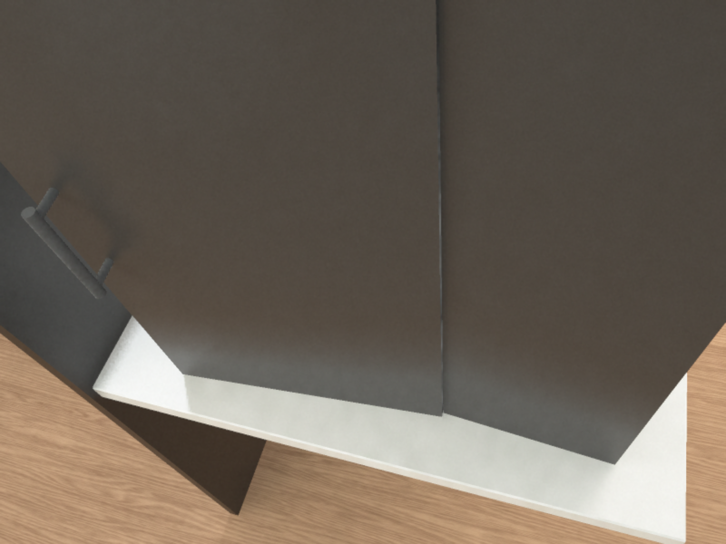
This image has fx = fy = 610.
Q: Tell me the distance between the camera and the point at x=479, y=386. Report lengths in centimetres. Tell me briefly.
A: 62.0 cm.
Q: Quick one: depth of the point at x=283, y=26? Report lengths in centimetres. Tell me briefly.
A: Estimated at 30.6 cm.
Q: Give me the depth of the point at x=472, y=47. Report lengths in centimetres. Tell me briefly.
A: 29.8 cm or so.
Q: Of the two, the point at x=253, y=440 and the point at x=322, y=392, which is closest to the camera? Answer in a sentence.
A: The point at x=322, y=392 sits closer.
Q: How far does the camera sit from the point at x=530, y=102? Report lengths in centimetres. Answer in a sentence.
A: I'd estimate 31.2 cm.
Q: depth from camera for the point at x=616, y=19
Report lengths in centimetres. Answer in a sentence.
A: The depth is 26.1 cm.
